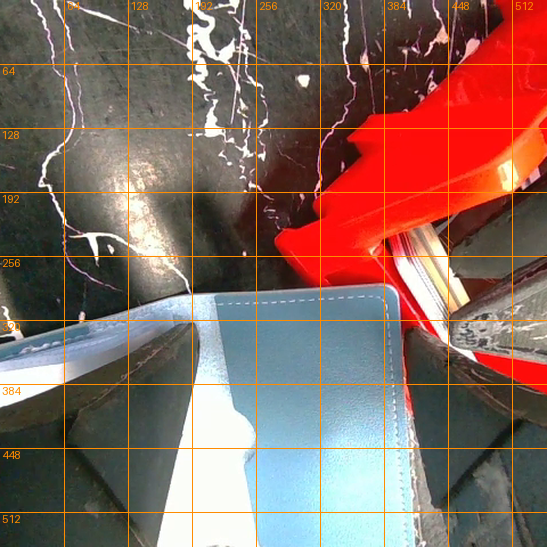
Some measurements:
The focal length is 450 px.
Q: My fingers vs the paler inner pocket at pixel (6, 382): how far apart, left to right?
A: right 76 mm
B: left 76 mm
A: B
